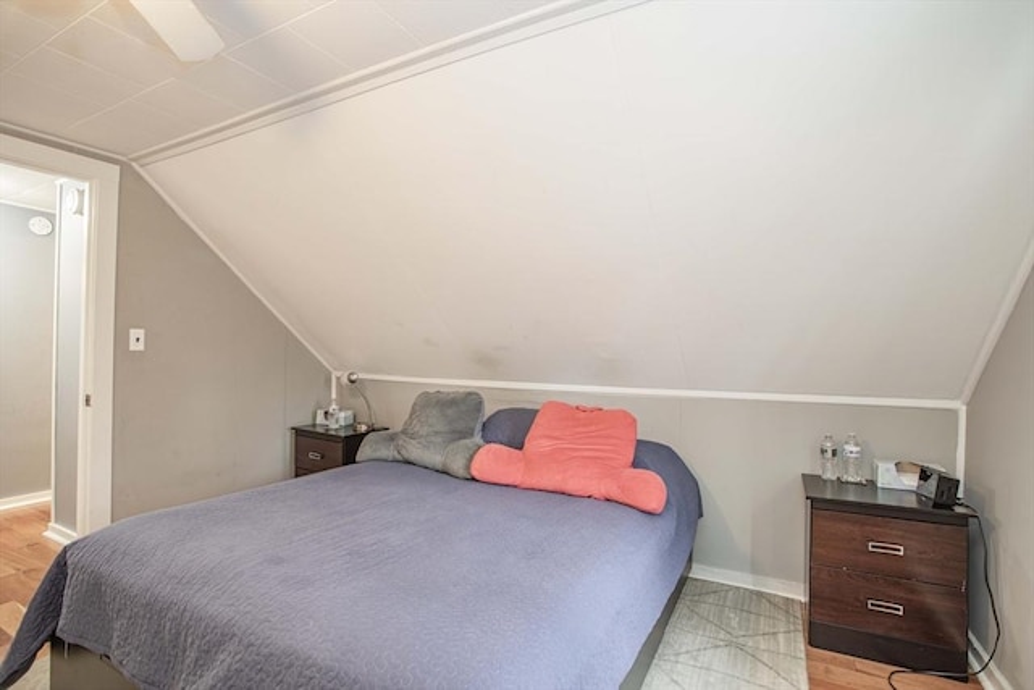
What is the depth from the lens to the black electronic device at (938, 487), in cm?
206.1
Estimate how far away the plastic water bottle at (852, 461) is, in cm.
239.8
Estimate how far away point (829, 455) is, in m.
2.45
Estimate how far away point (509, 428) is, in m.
2.81
